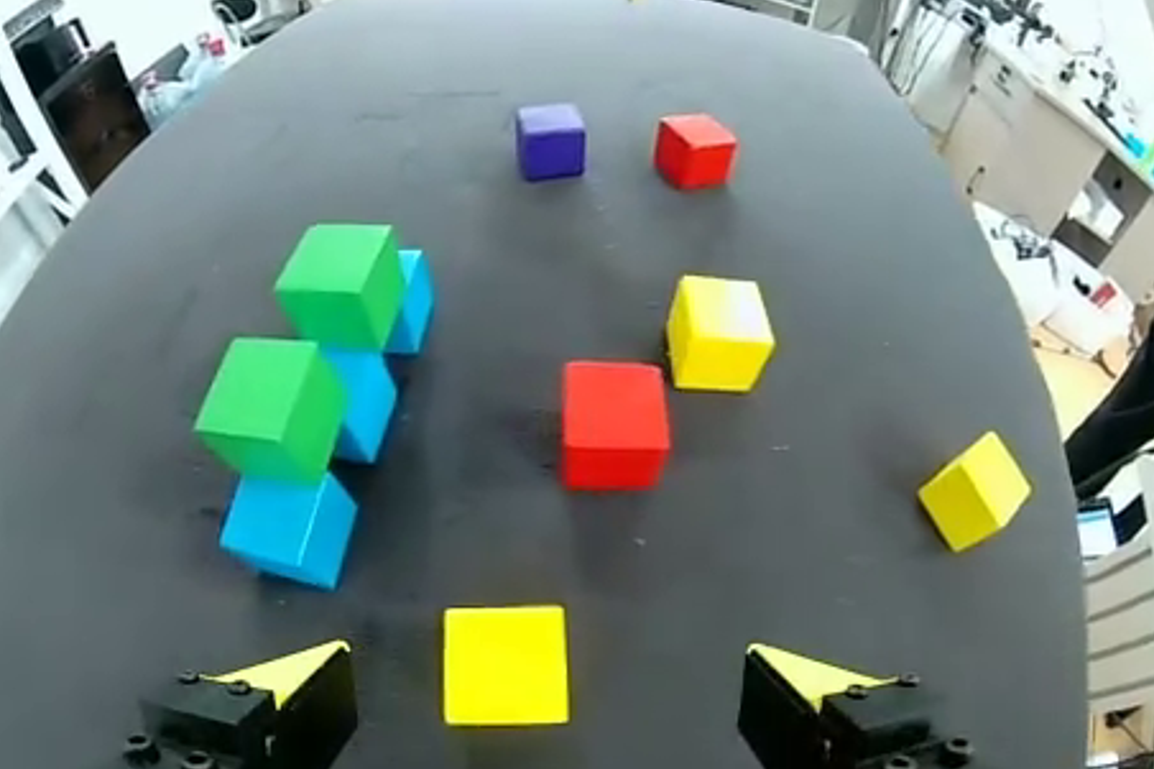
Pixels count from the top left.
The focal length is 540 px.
breadth of the yellow cube ... 1.3 inches.
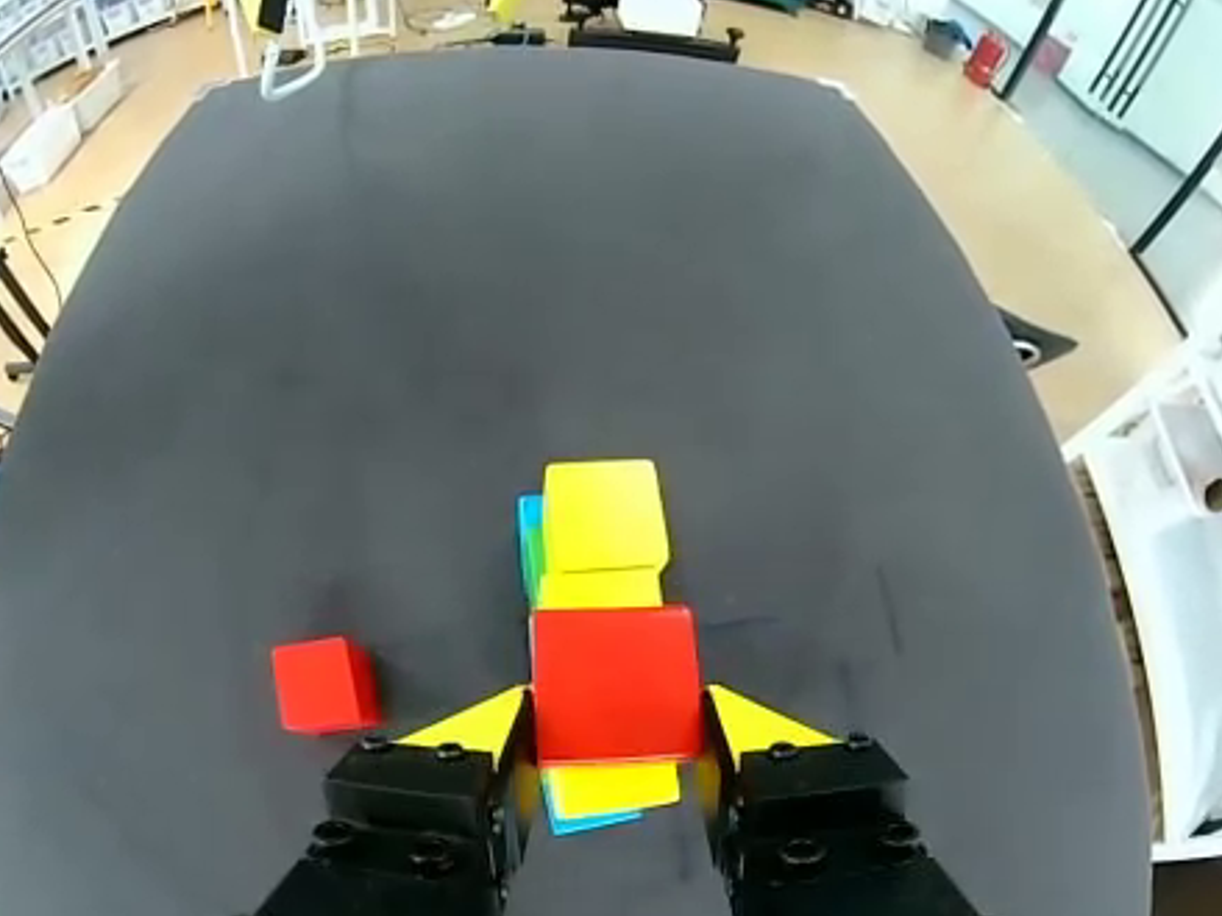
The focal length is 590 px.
breadth of the red cube ... 1.3 inches.
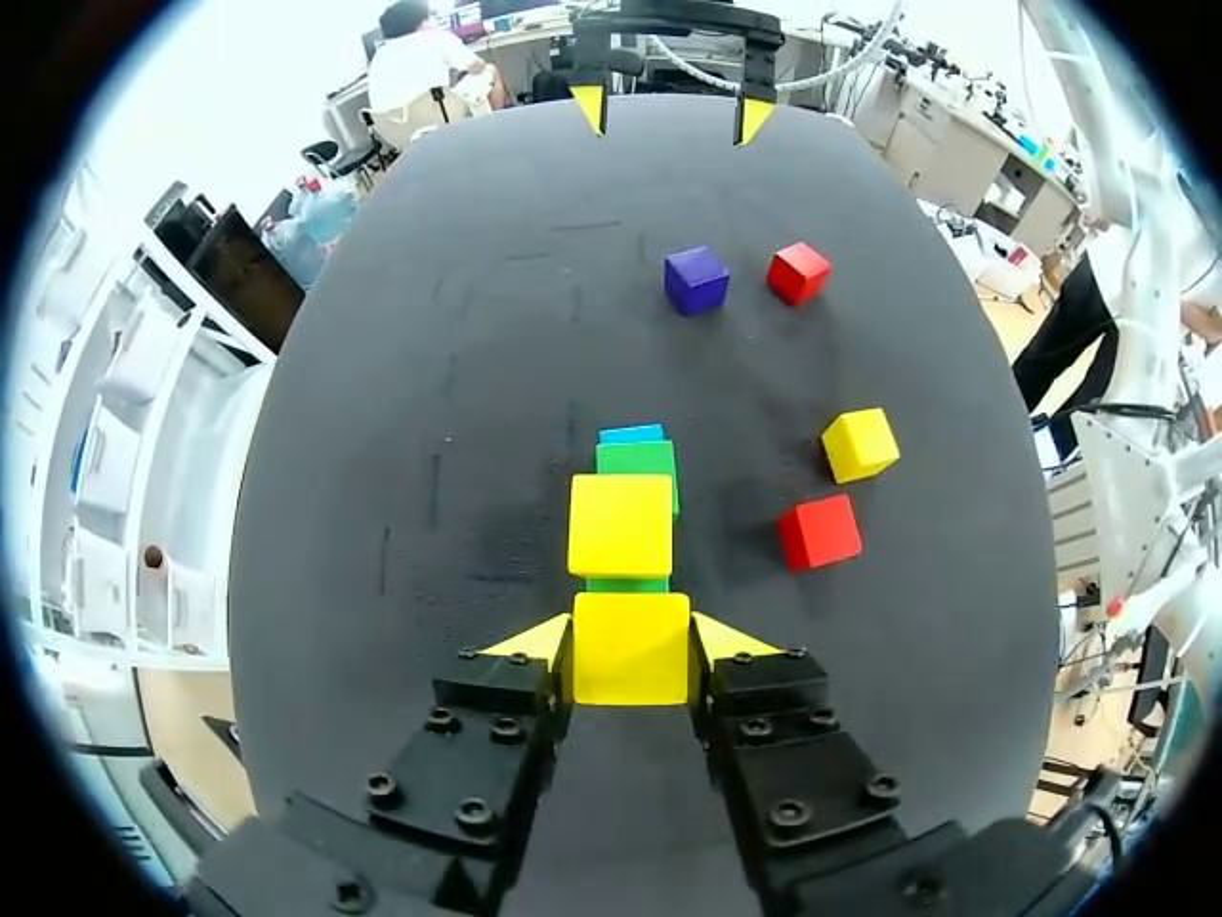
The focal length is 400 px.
breadth of the stacked yellow cube ... 1.3 inches.
